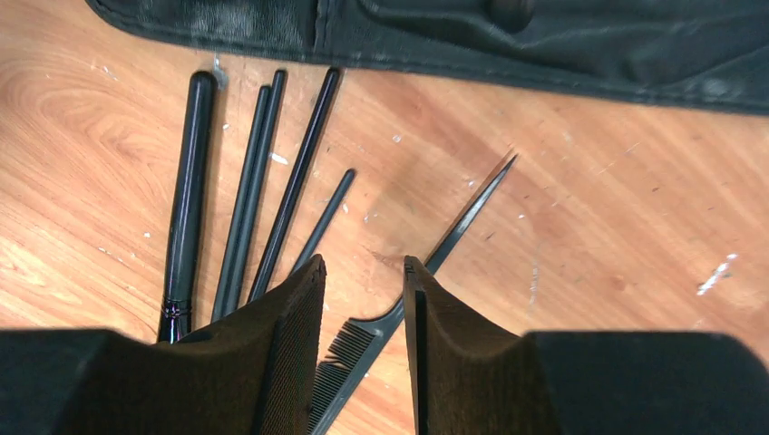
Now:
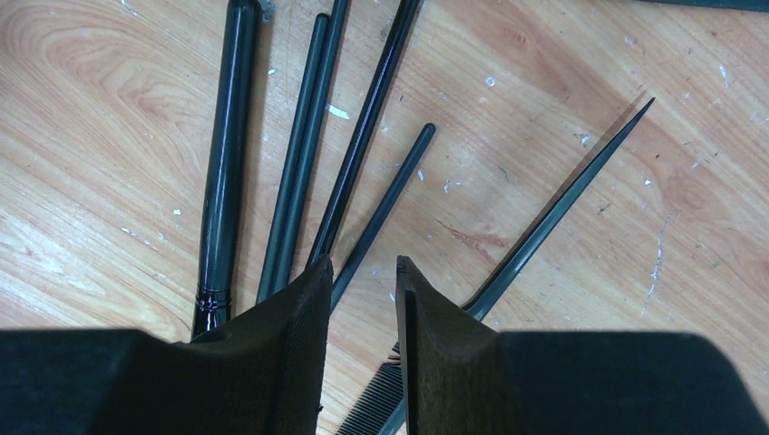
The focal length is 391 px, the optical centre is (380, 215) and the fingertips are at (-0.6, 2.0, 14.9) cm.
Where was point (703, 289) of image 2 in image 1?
[570, 299]
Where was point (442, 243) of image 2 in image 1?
[365, 262]
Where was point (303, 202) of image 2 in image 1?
[252, 227]
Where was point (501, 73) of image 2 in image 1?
[404, 133]
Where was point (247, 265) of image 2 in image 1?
[205, 279]
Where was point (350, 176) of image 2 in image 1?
[289, 208]
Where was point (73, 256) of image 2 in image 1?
[55, 271]
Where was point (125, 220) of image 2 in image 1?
[102, 241]
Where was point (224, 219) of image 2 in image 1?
[186, 240]
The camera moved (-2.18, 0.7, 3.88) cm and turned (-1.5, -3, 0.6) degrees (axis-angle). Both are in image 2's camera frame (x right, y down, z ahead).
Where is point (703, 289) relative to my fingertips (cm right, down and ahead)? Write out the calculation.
Match in image 1: (570, 299)
Lens distortion: small
Without the rotation = (570, 299) rotated by (1.5, 3, -0.6) degrees = (596, 288)
Parallax in x = 596 - 703 = -107 px
Pixels from centre = 596 - 380 = 216 px
Depth = (focal length * move right - pixels from centre * move ahead) / parallax = (391 * (-2.18) - 216 * 3.88) / (-107) = (-852.38 - 838.08) / (-107) = -1690.46 / (-107) = 15.8 cm
Right of the camera = (x - centre x) * depth / focal length = (703 - 380) * 15.8 / 391 = 13.1 cm
Down from the camera = (y - centre y) * depth / focal length = (289 - 215) * 15.8 / 391 = 3.0 cm
Offset = (right, down, depth) - fingertips = (13.1, 3.0, 15.8) - (-0.6, 2.0, 14.9) = (13.7, 1.0, 0.9) cm
Between the fingers? no
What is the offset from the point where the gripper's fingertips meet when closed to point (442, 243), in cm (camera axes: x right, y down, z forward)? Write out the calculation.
Match in image 1: (365, 262)
Lens distortion: small
Without the rotation = (365, 262) rotated by (1.5, 3, -0.6) degrees = (386, 252)
Parallax in x = 386 - 442 = -56 px
Pixels from centre = 386 - 380 = 6 px
Depth = (focal length * move right - pixels from centre * move ahead) / parallax = (391 * (-2.18) - 6 * 3.88) / (-56) = (-852.38 - 23.28) / (-56) = -875.66 / (-56) = 15.6 cm
Right of the camera = (x - centre x) * depth / focal length = (442 - 380) * 15.6 / 391 = 2.5 cm
Down from the camera = (y - centre y) * depth / focal length = (243 - 215) * 15.6 / 391 = 1.1 cm
Offset = (right, down, depth) - fingertips = (2.5, 1.1, 15.6) - (-0.6, 2.0, 14.9) = (3.1, -0.9, 0.7) cm
Between the fingers? maybe
